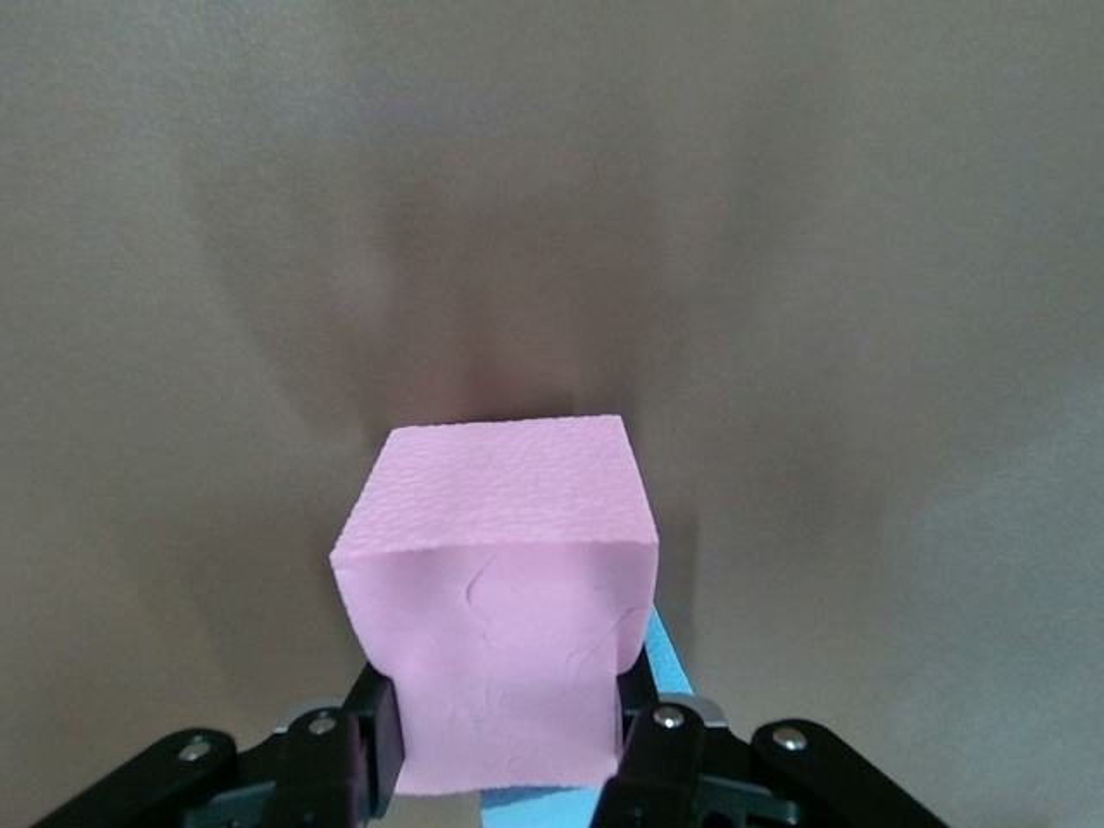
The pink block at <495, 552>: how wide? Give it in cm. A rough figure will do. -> 6
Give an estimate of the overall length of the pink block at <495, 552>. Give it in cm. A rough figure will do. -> 8
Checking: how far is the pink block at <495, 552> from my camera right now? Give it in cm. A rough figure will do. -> 12
